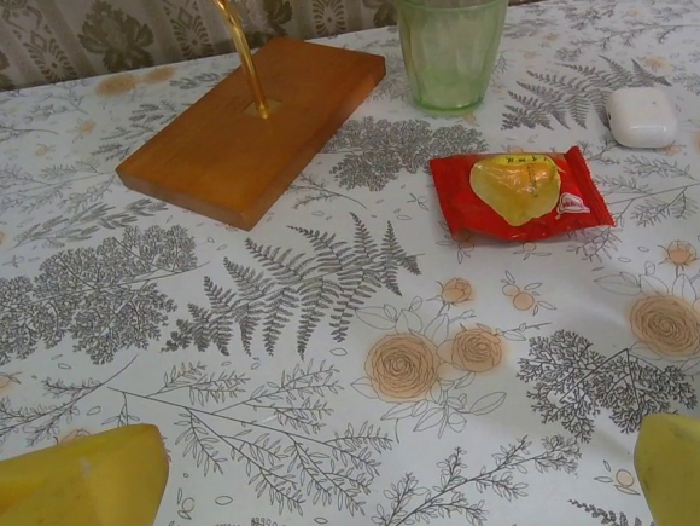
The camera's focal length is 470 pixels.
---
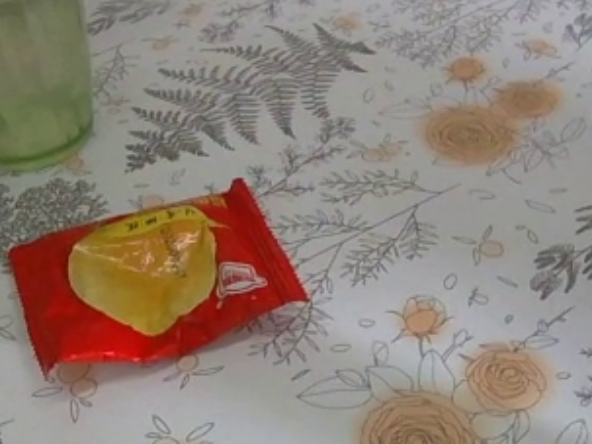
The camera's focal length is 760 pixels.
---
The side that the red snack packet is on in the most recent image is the left.
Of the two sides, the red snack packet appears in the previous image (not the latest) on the right.
